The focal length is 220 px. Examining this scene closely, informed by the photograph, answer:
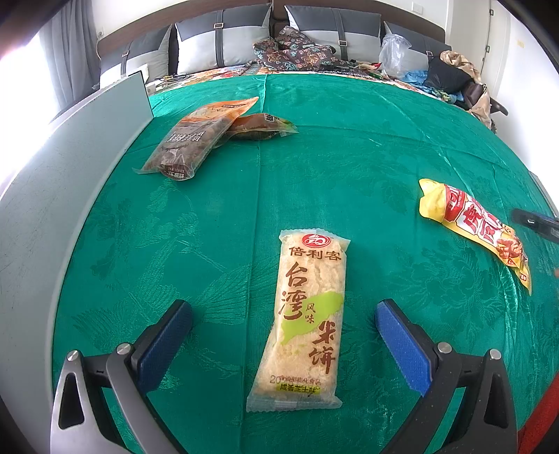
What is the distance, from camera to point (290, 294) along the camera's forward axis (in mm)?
103

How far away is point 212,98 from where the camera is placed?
315 millimetres

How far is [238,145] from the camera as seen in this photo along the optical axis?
20.2 cm

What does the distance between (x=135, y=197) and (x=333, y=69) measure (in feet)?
3.215

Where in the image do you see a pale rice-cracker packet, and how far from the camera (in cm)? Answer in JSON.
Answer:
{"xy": [307, 314], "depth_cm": 9.6}

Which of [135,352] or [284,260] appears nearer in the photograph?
[135,352]

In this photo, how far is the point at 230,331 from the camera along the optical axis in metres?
0.104

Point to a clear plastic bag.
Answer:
[394,52]

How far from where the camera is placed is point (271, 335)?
9.5cm

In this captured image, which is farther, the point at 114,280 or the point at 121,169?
the point at 121,169

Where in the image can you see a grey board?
[70,167]

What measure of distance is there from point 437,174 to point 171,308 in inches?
10.55

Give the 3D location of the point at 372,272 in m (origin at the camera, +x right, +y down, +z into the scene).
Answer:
(0.055, 0.020, 0.122)

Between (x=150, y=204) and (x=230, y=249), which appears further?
(x=150, y=204)

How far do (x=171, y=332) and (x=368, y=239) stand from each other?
0.421ft

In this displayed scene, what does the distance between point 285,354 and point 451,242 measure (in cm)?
15.1

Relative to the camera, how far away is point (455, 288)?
0.111m

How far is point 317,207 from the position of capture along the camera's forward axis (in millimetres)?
152

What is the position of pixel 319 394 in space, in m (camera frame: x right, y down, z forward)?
(0.017, 0.069, 0.077)

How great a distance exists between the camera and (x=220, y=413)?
77 mm

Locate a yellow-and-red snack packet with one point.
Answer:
(475, 227)

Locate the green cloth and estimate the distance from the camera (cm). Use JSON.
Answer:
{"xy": [349, 167], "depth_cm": 18.1}
